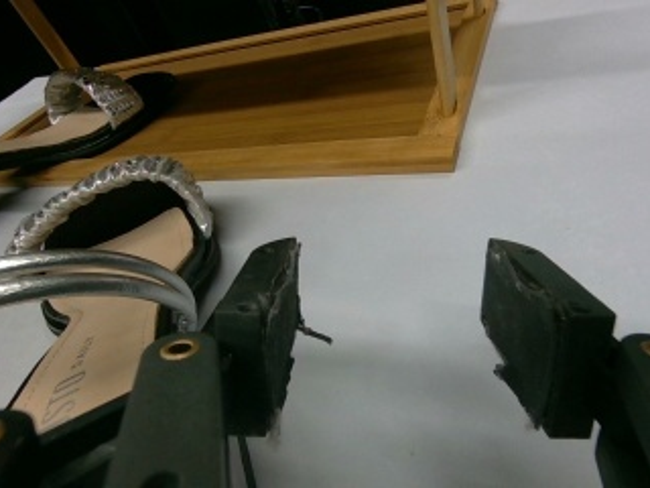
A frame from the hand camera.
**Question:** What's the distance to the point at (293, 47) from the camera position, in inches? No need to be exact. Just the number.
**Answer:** 15

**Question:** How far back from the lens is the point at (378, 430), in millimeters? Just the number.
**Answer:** 135

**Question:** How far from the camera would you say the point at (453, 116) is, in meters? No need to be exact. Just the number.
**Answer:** 0.23

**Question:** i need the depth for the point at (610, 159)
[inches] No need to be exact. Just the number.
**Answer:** 7

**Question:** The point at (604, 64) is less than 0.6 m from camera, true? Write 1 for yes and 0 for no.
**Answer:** 1

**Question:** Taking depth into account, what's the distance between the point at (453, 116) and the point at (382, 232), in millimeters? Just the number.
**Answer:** 80

